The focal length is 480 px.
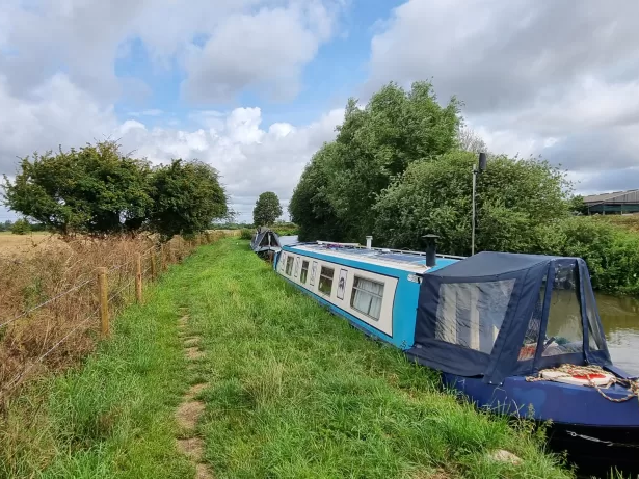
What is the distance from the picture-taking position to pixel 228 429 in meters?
3.89

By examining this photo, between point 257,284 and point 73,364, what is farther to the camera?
point 257,284

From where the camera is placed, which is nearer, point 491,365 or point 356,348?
point 491,365

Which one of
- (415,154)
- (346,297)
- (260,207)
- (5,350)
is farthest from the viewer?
(260,207)

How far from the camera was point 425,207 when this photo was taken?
1316 cm

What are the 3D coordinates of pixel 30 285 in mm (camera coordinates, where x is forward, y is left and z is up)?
(5872, 3521, -558)

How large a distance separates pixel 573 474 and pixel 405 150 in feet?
52.1

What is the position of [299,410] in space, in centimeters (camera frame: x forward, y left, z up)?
(411, 17, -146)

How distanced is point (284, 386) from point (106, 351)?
249 cm

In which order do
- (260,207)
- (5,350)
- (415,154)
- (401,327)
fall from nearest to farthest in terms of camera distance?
(5,350) → (401,327) → (415,154) → (260,207)

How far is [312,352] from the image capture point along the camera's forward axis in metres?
5.87

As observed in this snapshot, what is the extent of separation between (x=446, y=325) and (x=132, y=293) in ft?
20.7

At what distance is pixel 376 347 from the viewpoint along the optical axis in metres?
6.12

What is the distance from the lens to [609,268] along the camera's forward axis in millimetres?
14299

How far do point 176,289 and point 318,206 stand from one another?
20.9m

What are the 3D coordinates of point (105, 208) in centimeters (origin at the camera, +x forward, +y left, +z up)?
(1332, 591, 86)

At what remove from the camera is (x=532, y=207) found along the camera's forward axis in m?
12.7

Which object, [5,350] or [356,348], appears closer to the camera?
[5,350]

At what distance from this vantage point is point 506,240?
40.0 feet

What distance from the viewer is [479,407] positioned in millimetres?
4543

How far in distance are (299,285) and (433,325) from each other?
6.33 meters

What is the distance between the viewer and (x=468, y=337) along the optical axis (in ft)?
16.5

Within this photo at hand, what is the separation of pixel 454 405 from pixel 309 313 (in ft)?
13.2
